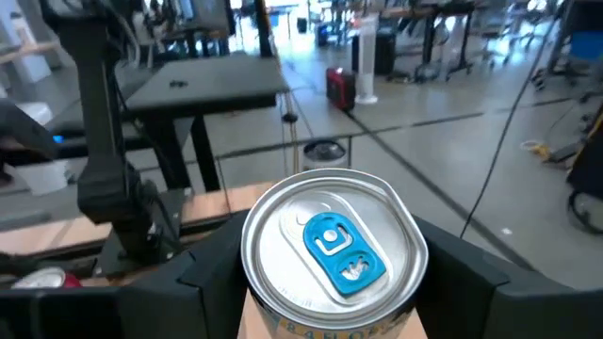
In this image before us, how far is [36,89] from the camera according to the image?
3000mm

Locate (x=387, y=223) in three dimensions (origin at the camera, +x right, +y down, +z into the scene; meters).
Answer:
(0.025, 0.015, 0.089)

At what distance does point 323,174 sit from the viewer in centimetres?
10.0

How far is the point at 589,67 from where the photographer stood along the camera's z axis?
3.54 m

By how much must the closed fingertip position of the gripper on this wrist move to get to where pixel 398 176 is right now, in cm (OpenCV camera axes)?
(69.4, 1.6, 210.6)

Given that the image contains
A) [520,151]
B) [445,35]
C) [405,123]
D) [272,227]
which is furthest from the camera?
[445,35]

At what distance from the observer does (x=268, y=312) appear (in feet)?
0.25

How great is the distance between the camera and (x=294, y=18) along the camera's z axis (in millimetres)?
4726

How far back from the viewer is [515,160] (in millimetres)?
2279

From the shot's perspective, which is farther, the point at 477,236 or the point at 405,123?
the point at 405,123

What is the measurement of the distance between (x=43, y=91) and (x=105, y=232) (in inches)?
131.14

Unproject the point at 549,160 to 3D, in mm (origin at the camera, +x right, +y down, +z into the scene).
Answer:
(1837, -83, 2236)

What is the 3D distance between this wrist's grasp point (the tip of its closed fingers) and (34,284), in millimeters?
382

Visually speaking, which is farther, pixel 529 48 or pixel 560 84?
pixel 529 48

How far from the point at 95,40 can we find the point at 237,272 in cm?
49.3

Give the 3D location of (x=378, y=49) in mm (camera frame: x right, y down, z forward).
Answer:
(1122, -1771, 4415)

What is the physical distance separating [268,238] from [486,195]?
221.7 cm

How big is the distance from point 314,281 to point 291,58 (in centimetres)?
506.3

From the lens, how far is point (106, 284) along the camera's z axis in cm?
47.6

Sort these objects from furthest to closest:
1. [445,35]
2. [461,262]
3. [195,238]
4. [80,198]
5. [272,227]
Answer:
[445,35] → [195,238] → [80,198] → [272,227] → [461,262]

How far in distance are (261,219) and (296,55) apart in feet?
17.01

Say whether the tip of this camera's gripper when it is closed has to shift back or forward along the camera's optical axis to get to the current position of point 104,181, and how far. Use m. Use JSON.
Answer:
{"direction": "forward", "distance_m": 0.313}

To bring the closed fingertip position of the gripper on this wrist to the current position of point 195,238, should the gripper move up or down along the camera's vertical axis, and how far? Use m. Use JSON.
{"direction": "down", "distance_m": 0.100}

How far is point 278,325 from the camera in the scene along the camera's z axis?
0.252 ft

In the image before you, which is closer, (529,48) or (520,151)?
(520,151)

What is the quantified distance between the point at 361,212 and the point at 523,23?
5.84m

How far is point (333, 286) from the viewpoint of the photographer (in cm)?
7.6
